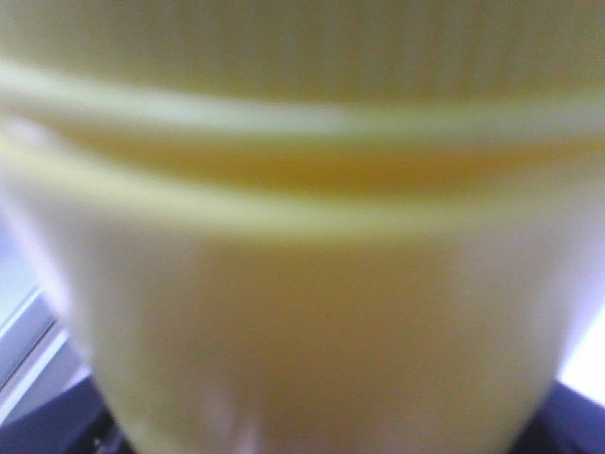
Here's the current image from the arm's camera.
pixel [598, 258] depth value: 8 inches
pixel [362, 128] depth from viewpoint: 9 inches
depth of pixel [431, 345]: 4 inches
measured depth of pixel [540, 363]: 6 inches
